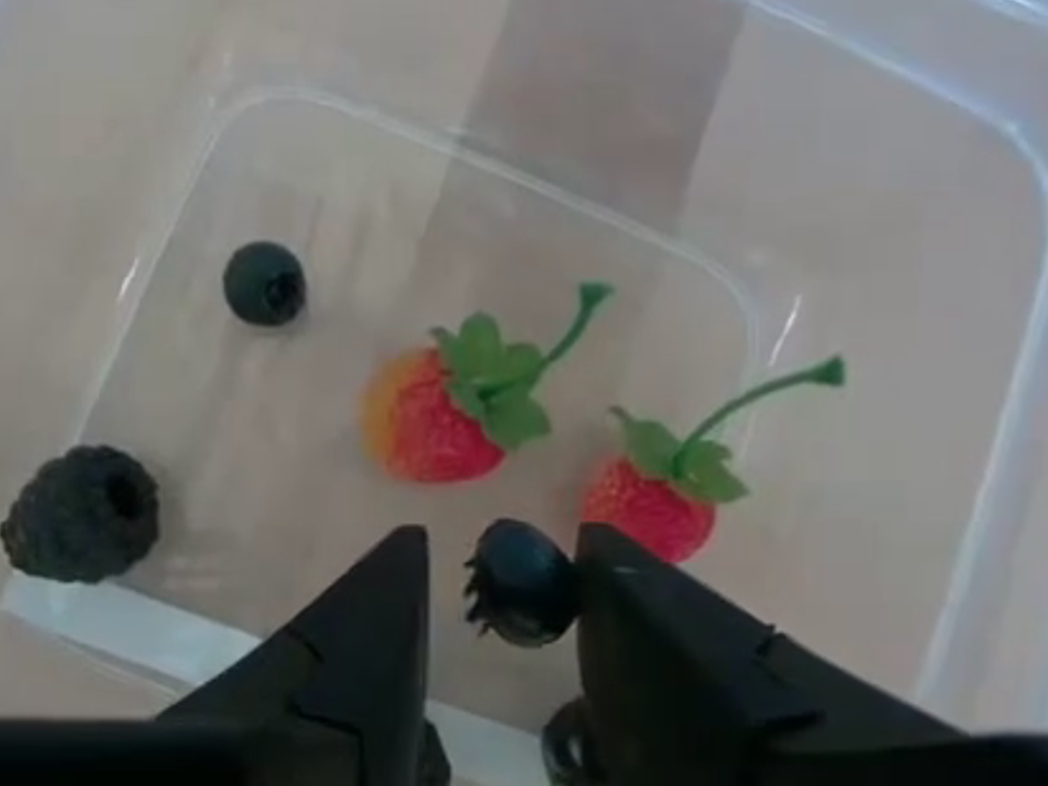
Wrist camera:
Q1. What's the minimum gripper opening that fits around the dark berry at column 82, row 520? Roughly is fine.
A1. 25 mm

Q2. Estimate how far from the lens the strawberry at column 451, row 408 is.
a: 154 mm
b: 246 mm
A2. a

Q3. Between the dark berry at column 82, row 520 and the strawberry at column 451, row 408, what's the distance?
a: 104 mm
b: 69 mm
A3. b

